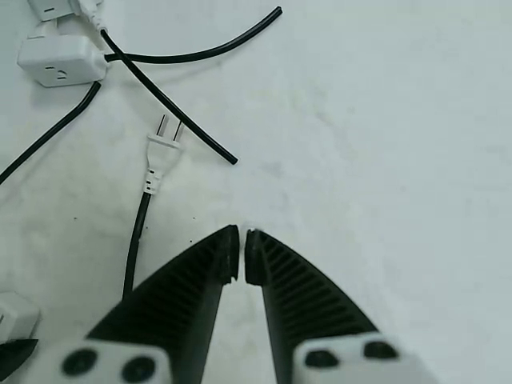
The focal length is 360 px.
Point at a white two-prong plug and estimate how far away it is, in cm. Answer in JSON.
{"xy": [164, 151], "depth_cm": 23.5}
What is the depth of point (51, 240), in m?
0.245
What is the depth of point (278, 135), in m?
0.234
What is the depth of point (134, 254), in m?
0.231
